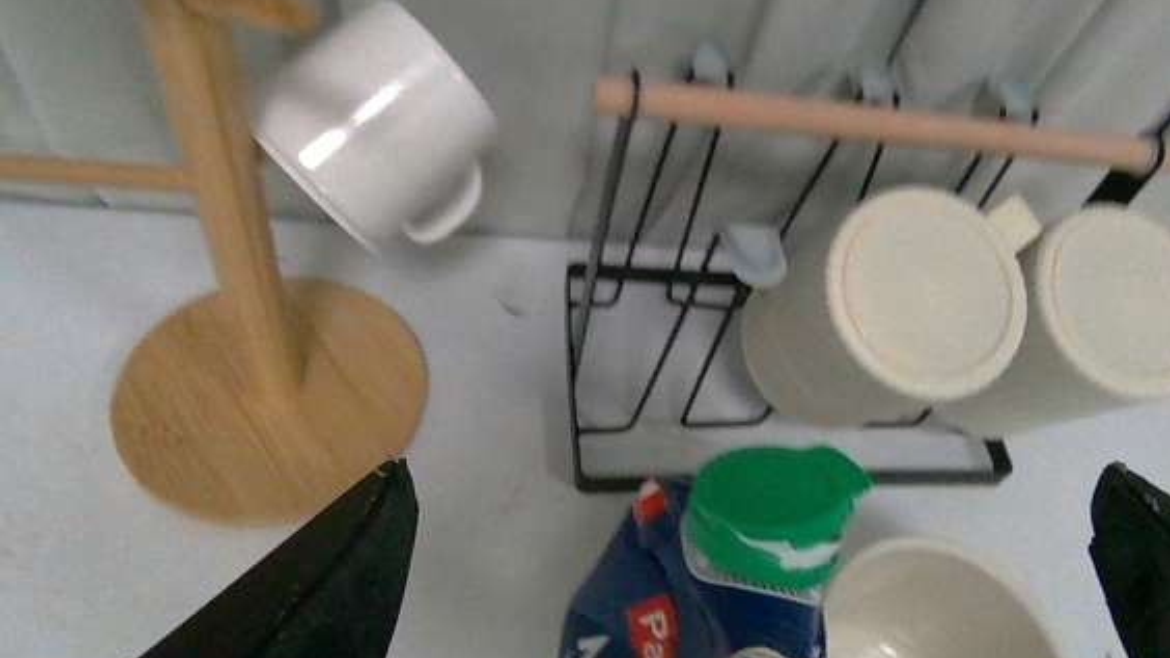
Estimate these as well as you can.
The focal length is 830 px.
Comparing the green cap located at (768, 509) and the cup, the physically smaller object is the green cap.
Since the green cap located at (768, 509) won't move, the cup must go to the right in the image to meet it.
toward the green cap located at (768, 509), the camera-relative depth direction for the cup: closer
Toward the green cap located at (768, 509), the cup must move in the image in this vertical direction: down.
